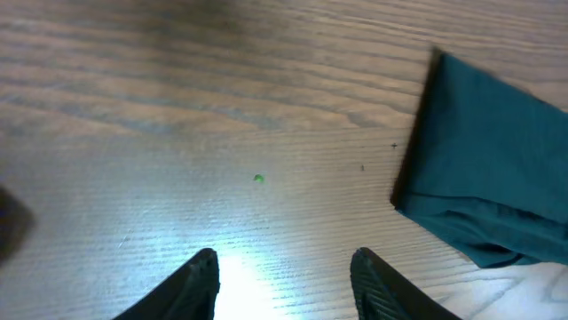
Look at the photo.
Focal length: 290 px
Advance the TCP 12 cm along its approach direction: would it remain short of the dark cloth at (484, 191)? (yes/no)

Yes.

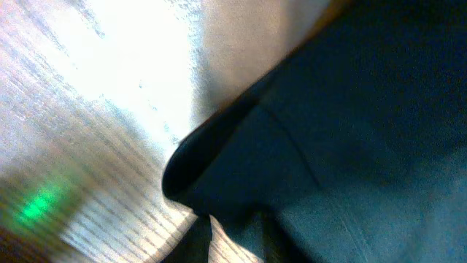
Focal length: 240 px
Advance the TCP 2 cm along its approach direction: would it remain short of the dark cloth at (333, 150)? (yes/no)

No.

